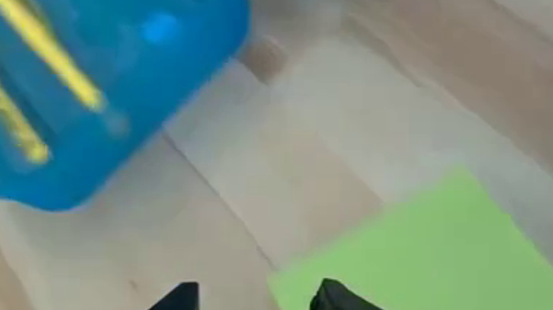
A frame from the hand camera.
Would the yellow pen at [12, 2] survive a crop that discards the left half of the image?
no

Suppose the robot wants the yellow pen at [12, 2] to leave its view as fast as possible. Should it rotate the camera left or right?
right

